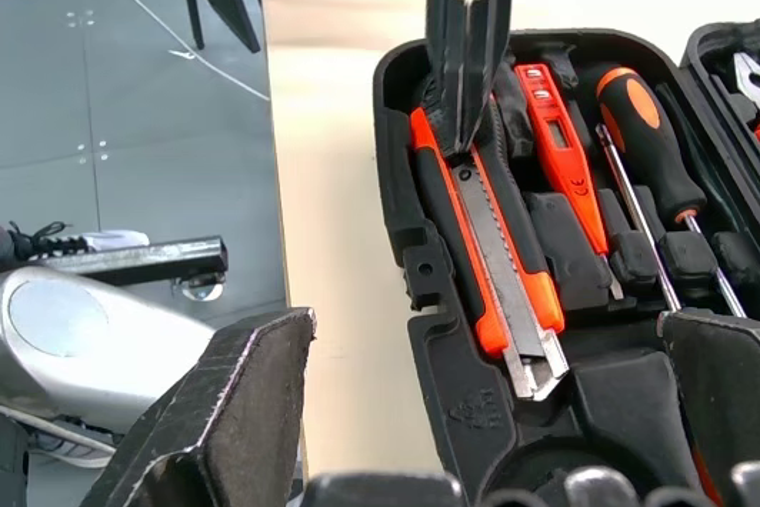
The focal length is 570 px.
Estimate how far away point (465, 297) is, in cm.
19.8
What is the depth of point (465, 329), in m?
0.187
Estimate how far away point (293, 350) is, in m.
0.091
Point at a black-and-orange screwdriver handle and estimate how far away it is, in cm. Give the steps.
Position in the image: (636, 119)
Edge pixels: (623, 155), (674, 131)
Span in pixels = sqrt((674 - 623)^2 + (155 - 131)^2) = 56 px
True span: about 2.3 cm
Distance = focal length * true span / span in pixels = 570 * 2.3 / 56 = 23.4 cm
